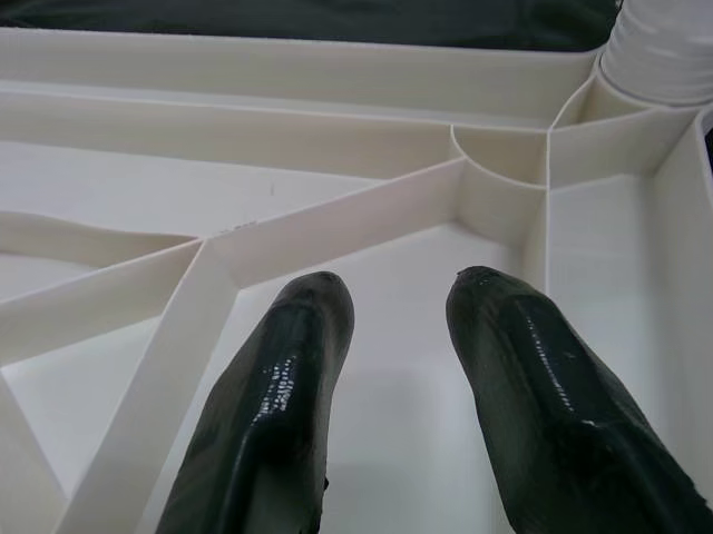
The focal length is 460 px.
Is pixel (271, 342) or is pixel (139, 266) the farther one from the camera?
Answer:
Pixel (139, 266)
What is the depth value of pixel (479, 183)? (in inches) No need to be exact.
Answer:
6 inches
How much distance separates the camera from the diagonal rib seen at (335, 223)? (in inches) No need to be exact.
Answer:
6 inches
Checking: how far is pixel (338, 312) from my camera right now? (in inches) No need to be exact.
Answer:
3 inches
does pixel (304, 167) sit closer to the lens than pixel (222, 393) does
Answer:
No
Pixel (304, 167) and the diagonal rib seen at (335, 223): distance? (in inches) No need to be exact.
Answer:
2 inches
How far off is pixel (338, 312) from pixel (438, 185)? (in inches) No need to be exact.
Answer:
4 inches
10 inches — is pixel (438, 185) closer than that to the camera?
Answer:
Yes
